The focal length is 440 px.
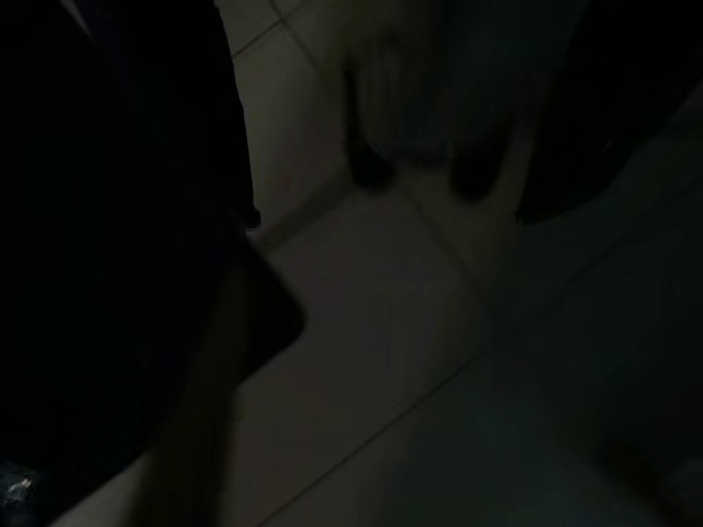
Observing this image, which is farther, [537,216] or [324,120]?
[324,120]

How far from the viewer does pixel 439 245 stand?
2.119ft

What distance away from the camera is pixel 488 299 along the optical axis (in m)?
0.643

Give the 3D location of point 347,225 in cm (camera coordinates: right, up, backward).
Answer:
(-0.5, 6.7, -63.8)

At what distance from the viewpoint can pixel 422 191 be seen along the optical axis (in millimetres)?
636

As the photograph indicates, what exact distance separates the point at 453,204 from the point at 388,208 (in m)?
0.096

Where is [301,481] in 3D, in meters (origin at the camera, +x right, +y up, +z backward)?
(-0.072, -0.305, -0.629)

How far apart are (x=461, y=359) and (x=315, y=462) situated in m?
0.261

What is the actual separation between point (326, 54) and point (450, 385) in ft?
1.692

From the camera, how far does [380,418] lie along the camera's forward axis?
64.4 cm

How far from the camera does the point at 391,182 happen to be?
2.051 ft

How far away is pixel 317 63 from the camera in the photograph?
620 millimetres

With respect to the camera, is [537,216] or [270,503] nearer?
[537,216]

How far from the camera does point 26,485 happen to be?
21.43 inches

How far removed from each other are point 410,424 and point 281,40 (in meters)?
0.593

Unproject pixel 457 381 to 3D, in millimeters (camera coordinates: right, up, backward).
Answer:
(158, -163, -644)

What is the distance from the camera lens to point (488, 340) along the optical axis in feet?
2.109

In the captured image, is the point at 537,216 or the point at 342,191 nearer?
the point at 537,216

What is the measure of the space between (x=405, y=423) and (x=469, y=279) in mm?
234

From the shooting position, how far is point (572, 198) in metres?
0.088
